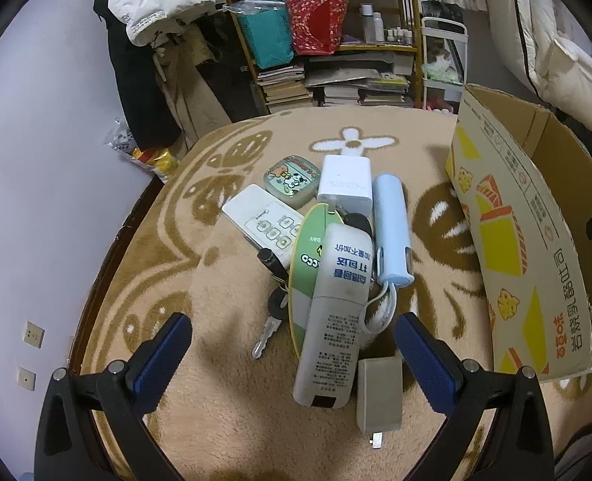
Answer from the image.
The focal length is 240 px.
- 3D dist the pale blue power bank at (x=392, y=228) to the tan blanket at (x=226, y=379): 18.7 centimeters
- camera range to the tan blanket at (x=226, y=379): 17.0 centimeters
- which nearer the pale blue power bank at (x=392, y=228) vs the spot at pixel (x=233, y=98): the pale blue power bank at (x=392, y=228)
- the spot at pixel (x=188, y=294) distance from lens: 22.6 centimeters
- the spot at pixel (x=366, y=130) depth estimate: 31.8 centimeters
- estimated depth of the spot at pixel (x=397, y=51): 68.4 centimeters
